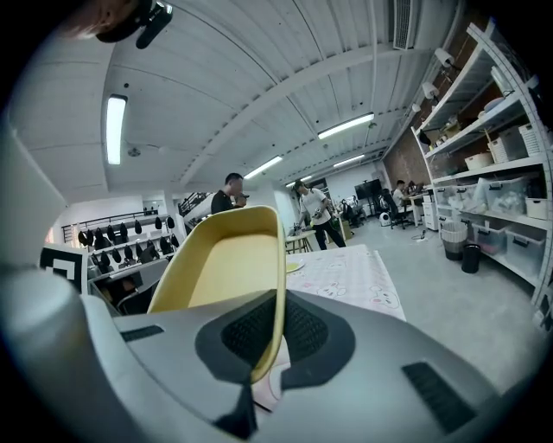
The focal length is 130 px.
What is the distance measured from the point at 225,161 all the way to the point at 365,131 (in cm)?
415.0

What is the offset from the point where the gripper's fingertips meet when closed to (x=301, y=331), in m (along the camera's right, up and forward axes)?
(0.022, -0.015, -0.038)

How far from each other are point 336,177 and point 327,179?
0.44 m

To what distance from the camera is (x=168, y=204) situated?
276.1 cm

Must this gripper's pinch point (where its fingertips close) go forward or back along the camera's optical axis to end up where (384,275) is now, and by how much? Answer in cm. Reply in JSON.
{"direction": "forward", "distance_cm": 25.7}

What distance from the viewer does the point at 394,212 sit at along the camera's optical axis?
2.84 meters

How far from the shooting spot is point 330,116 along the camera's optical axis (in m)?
2.31

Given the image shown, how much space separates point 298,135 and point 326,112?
2.927 feet

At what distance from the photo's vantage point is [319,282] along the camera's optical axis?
453mm

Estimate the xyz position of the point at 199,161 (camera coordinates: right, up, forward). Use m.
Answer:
(-1.787, 1.414, 2.487)

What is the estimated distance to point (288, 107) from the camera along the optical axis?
189.0 centimetres

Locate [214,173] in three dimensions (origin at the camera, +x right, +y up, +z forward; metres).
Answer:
(-1.925, 1.530, 3.530)

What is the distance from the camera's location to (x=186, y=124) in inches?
59.37

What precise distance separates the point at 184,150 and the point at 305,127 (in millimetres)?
2692

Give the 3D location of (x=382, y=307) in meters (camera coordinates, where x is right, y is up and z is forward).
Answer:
(0.253, -0.204, 0.237)

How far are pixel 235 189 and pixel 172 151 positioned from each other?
6.374ft

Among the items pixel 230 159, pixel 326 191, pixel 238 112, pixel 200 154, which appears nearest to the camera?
pixel 238 112

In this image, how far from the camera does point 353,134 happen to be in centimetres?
316.3

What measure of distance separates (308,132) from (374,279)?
3565mm

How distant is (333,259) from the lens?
0.62 meters

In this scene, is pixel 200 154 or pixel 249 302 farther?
pixel 200 154

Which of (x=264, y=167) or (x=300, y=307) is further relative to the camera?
(x=264, y=167)

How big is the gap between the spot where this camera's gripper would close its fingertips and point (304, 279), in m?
0.46

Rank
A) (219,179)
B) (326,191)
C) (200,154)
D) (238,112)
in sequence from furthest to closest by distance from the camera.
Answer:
(326,191), (219,179), (200,154), (238,112)

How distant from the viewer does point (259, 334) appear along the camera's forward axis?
6.9 centimetres

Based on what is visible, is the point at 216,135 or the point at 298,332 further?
the point at 216,135

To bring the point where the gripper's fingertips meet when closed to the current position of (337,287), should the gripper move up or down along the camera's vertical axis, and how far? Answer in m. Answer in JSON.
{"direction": "down", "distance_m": 0.155}
